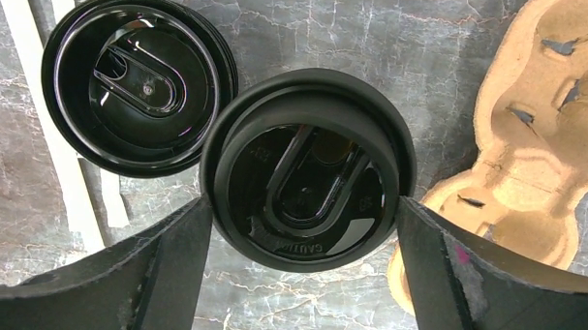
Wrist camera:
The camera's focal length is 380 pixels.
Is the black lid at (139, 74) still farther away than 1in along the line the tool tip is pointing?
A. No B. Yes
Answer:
B
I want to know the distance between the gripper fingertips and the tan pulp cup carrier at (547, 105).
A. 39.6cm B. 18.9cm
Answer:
B
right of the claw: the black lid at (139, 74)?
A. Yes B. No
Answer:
B
